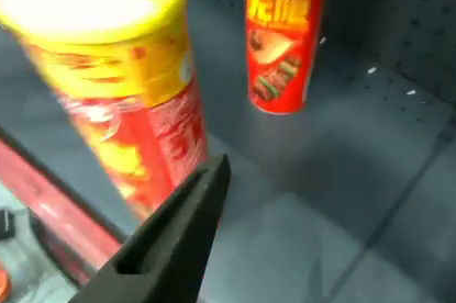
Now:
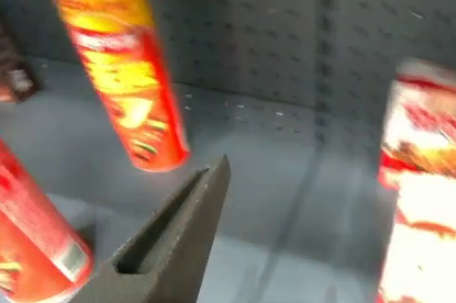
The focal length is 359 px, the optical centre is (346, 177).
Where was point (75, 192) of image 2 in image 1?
hidden
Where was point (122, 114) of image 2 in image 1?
[259, 47]
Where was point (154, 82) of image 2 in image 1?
[303, 23]
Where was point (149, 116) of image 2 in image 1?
[285, 58]
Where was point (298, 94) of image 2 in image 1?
[443, 85]
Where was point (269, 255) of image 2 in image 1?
[360, 250]
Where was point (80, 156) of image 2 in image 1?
[201, 69]
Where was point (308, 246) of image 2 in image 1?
[398, 256]
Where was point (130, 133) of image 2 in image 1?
[258, 68]
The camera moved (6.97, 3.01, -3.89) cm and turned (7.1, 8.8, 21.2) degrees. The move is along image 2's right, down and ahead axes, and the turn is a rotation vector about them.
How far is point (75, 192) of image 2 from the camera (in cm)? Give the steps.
In image 1: hidden, so can't triangulate
Depth ≈ 40.2 cm
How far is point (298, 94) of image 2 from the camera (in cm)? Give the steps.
In image 1: (443, 85)
Lens distortion: small
Without the rotation = (443, 85) rotated by (-7.1, -8.8, -21.2) degrees = (356, 114)
Parallax in x = 356 − 298 = 58 px
Pixels from centre = 356 − 346 = 10 px
Depth = (focal length × move right − pixels from centre × move ahead) / parallax = (359 × 6.97 − 10 × (-3.89)) / 58 = (2502.23 − (-38.9)) / 58 = 2541.13 / 58 = 43.8 cm
